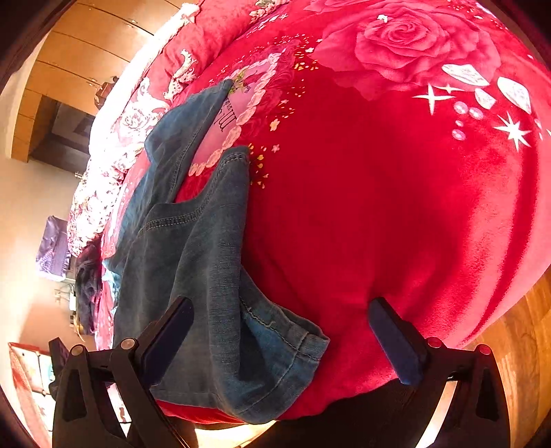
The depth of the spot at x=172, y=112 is 37 centimeters.
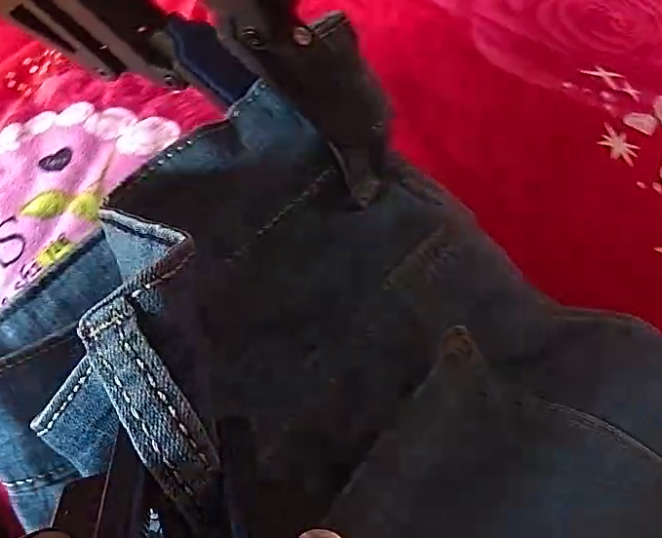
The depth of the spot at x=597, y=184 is 31 centimeters.
